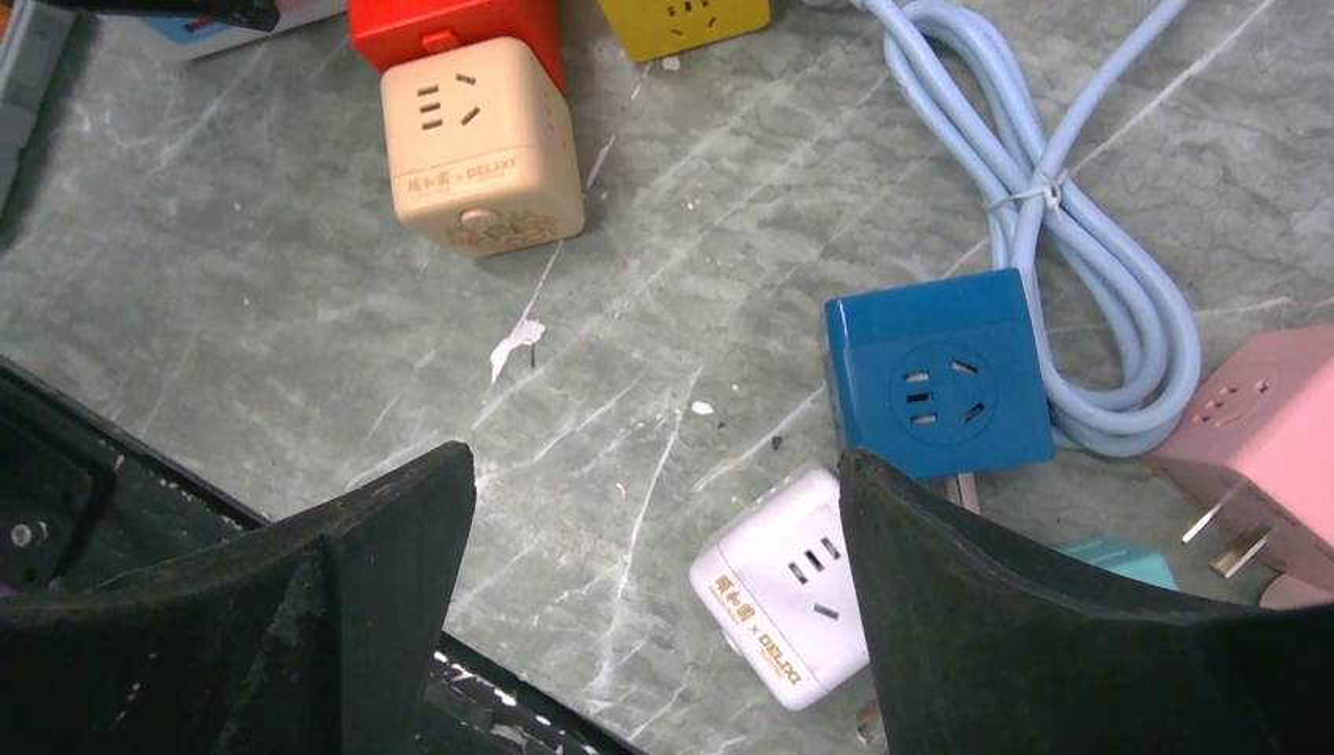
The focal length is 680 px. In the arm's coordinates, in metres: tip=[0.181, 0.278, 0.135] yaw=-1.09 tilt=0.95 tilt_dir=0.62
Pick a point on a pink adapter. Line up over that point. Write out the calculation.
Pink adapter: pixel (1243, 456)
Spot straight below the gripper: (726, 441)
Error right in the picture ≈ 0.155 m
Error up in the picture ≈ -0.002 m
Picture right, in the arm's axes = (cos(yaw), sin(yaw)) = (cos(-1.09), sin(-1.09)) = (0.462, -0.887)
Picture up, in the arm's axes = (-sin(yaw), cos(yaw)) = (0.887, 0.462)
Move = error right × picture right + error up × picture up = 0.155 × (0.462, -0.887) + (-0.002) × (0.887, 0.462) = (0.070, -0.138) m
Goal = tip + move = (0.181, 0.278) + (0.070, -0.138) = (0.251, 0.140) m
Distance to move = √(0.070² + (-0.138)²) = 0.155 m
Lined up already (within 0.02 m)? 0.155 ≥ 0.02, so no
